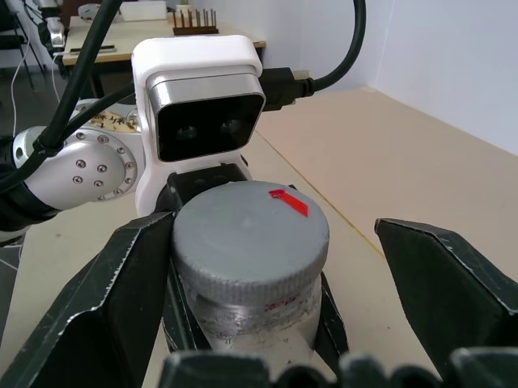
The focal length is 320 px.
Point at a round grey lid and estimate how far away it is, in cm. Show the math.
Pixel: (248, 250)
Endpoints: (173, 243), (328, 243)
Span in pixels = 328 − 173 = 155 px
Actual span ≈ 4.4 cm
Depth = focal length × actual span / span in pixels = 320 × 4.4 / 155 = 9.1 cm
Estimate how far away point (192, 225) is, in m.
0.097
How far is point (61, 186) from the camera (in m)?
0.198
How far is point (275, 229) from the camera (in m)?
0.094
